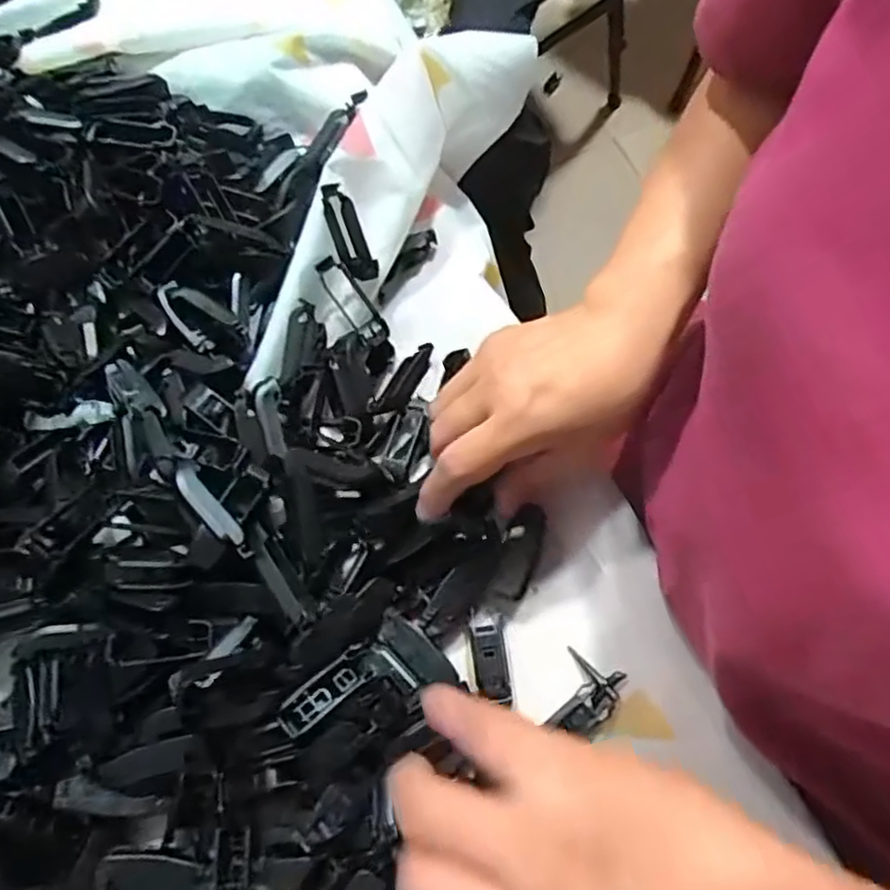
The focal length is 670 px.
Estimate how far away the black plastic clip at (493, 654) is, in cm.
32.9
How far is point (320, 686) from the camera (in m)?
0.305
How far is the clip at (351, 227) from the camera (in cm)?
39.5
